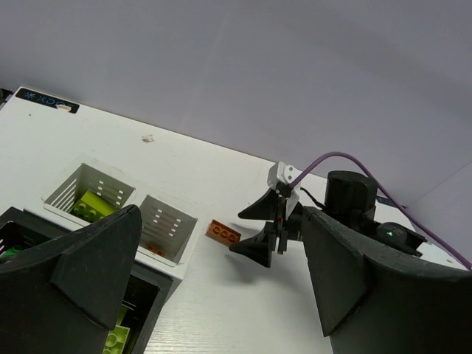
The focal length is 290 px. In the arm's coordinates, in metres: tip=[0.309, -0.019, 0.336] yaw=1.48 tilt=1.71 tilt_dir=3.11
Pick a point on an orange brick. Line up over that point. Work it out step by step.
Orange brick: at (218, 231)
Going straight down, the gripper lands at: (135, 338)
Offset right in the picture ≈ 0.124 m
Offset up in the picture ≈ 0.239 m
Picture right, in the arm's axes = (cos(yaw), sin(yaw)) = (cos(1.48), sin(1.48)) = (0.091, 0.996)
Picture up, in the arm's axes = (-sin(yaw), cos(yaw)) = (-0.996, 0.091)
Move = offset right × picture right + offset up × picture up = 0.124 × (0.091, 0.996) + 0.239 × (-0.996, 0.091) = (-0.227, 0.145) m
Target = tip + move = (0.309, -0.019) + (-0.227, 0.145) = (0.082, 0.126) m
Length of the move = √((-0.227)² + 0.145²) = 0.269 m
Lined up before moving (within 0.02 m)? 0.269 ≥ 0.02, so no
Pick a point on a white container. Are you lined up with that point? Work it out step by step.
White container: at (172, 224)
Going straight down, the gripper lands at: (135, 338)
Offset right in the picture ≈ 0.020 m
Offset up in the picture ≈ 0.164 m
Picture right, in the arm's axes = (cos(yaw), sin(yaw)) = (cos(1.48), sin(1.48)) = (0.091, 0.996)
Picture up, in the arm's axes = (-sin(yaw), cos(yaw)) = (-0.996, 0.091)
Move = offset right × picture right + offset up × picture up = 0.020 × (0.091, 0.996) + 0.164 × (-0.996, 0.091) = (-0.162, 0.035) m
Target = tip + move = (0.309, -0.019) + (-0.162, 0.035) = (0.147, 0.016) m
Length of the move = √((-0.162)² + 0.035²) = 0.166 m
Lined up (within 0.02 m)? 0.166 ≥ 0.02, so no
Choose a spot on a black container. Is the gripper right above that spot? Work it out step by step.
Black container: at (23, 228)
Going straight down, the gripper lands at: (135, 338)
Offset right in the picture ≈ -0.135 m
Offset up in the picture ≈ 0.084 m
Picture right, in the arm's axes = (cos(yaw), sin(yaw)) = (cos(1.48), sin(1.48)) = (0.091, 0.996)
Picture up, in the arm's axes = (-sin(yaw), cos(yaw)) = (-0.996, 0.091)
Move = offset right × picture right + offset up × picture up = -0.135 × (0.091, 0.996) + 0.084 × (-0.996, 0.091) = (-0.096, -0.127) m
Target = tip + move = (0.309, -0.019) + (-0.096, -0.127) = (0.213, -0.146) m
Length of the move = √((-0.096)² + (-0.127)²) = 0.159 m
Lined up (within 0.02 m)? 0.159 ≥ 0.02, so no
